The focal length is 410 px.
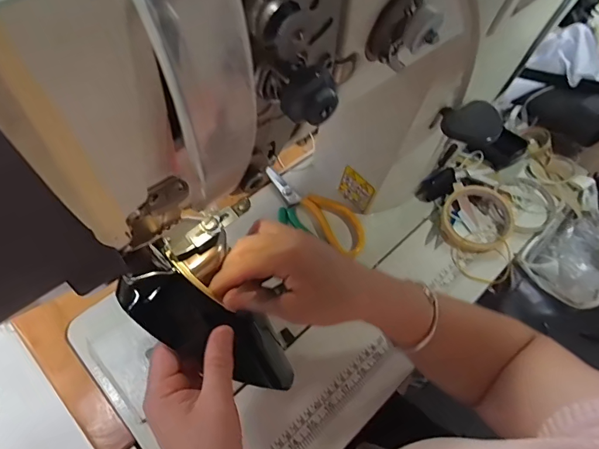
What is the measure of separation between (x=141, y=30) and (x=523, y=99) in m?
0.664

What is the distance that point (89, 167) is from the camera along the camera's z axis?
0.451ft

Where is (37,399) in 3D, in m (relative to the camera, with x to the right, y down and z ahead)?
(-0.267, 0.179, 0.422)

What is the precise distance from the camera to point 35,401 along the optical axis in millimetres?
421

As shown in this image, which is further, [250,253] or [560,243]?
[560,243]

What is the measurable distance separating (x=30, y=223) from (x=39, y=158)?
0.151 ft

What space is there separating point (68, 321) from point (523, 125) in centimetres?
68.7

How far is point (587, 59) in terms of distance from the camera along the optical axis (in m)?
0.589

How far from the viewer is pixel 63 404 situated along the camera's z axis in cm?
41.9

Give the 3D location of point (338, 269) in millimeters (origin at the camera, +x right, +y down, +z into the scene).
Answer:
(30, 35, 323)

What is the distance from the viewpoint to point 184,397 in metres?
0.290

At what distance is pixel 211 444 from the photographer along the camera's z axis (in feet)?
0.921

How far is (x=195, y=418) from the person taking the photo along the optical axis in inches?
11.17

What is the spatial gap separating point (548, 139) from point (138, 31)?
64.4 centimetres

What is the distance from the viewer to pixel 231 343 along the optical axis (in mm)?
310

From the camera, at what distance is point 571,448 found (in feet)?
0.842

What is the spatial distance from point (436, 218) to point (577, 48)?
13.00 inches

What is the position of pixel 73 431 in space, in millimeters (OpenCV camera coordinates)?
(-223, 204, 407)

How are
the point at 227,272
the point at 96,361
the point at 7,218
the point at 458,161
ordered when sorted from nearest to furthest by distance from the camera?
the point at 7,218, the point at 227,272, the point at 96,361, the point at 458,161

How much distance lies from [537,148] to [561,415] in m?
0.450

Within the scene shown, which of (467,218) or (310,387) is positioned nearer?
(310,387)

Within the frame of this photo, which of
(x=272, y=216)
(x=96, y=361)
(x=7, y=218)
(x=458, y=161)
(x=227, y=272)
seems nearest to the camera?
(x=7, y=218)

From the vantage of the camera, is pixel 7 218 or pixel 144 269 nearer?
pixel 7 218
